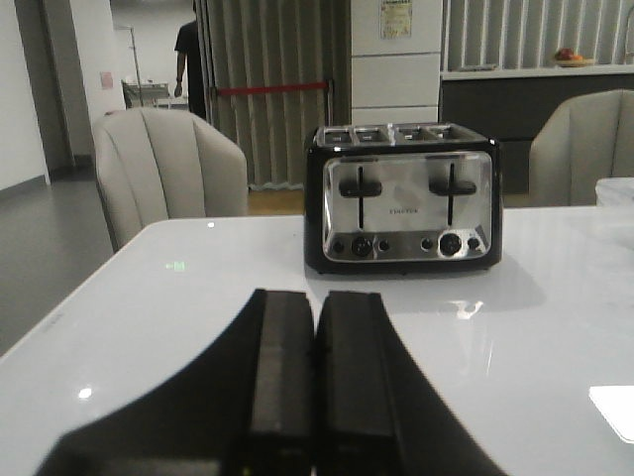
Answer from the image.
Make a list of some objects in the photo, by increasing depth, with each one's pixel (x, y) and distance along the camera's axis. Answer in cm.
- black and silver toaster: [421, 196]; 61.8 cm
- beige chair: [153, 165]; 152.1 cm
- beige chair: [587, 139]; 169.6 cm

